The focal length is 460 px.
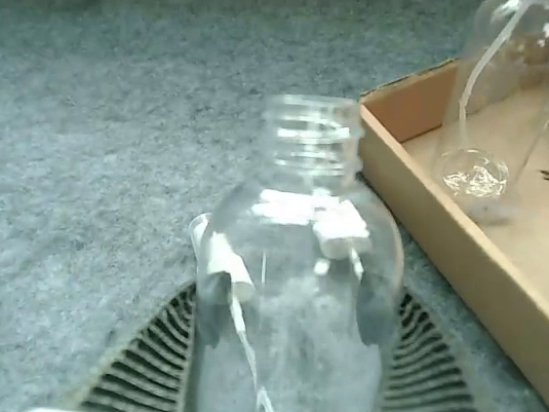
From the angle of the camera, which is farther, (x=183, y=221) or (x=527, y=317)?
(x=183, y=221)

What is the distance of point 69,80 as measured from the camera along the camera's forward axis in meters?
0.322

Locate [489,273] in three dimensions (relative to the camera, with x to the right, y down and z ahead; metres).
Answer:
(0.080, 0.025, 0.170)

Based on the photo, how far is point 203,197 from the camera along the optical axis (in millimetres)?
248

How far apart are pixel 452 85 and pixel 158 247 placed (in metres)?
0.178

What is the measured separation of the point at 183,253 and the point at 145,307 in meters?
0.031

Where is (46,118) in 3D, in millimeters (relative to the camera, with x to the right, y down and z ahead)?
(-145, -56, 299)

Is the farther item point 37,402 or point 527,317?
point 37,402

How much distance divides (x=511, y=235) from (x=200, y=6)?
0.285m

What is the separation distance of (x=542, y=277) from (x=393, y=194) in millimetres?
74

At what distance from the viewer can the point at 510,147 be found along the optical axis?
19.9 cm

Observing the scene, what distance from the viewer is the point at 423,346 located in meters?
0.097

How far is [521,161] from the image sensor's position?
208mm

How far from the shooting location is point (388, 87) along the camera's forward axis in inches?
8.94

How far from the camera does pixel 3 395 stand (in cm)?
19.4

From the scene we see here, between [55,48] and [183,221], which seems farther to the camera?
[55,48]

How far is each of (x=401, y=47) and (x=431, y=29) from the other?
31 millimetres

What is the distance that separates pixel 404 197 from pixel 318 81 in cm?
12.4

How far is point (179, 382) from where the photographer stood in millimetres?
92

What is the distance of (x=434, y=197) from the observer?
0.600 feet

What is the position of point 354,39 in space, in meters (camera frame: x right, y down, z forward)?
(0.056, -0.117, 0.322)

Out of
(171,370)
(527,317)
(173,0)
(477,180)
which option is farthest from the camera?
(173,0)

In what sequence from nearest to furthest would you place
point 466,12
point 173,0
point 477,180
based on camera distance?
point 477,180 → point 466,12 → point 173,0
